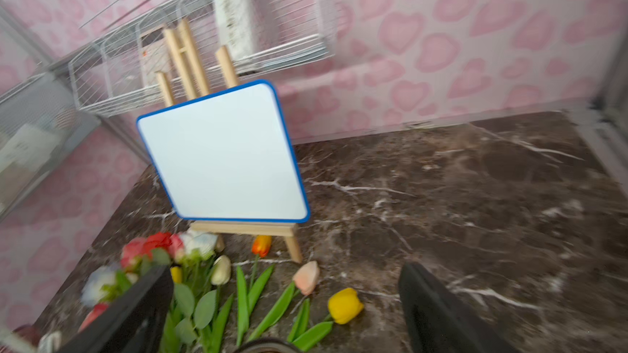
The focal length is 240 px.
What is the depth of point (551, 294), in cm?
27.9
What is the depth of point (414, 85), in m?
0.50
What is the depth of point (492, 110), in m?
0.48
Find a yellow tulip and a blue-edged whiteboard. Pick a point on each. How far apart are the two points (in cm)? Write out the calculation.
Yellow tulip: pixel (345, 306), depth ≈ 33.1 cm
Blue-edged whiteboard: pixel (217, 140), depth ≈ 35.8 cm
Gap across the image ≈ 27.8 cm
Depth gap = 35.8 − 33.1 = 2.7 cm
Distance = √(gap across the image² + depth gap²) = √(27.8² + 2.7²) = 27.9 cm
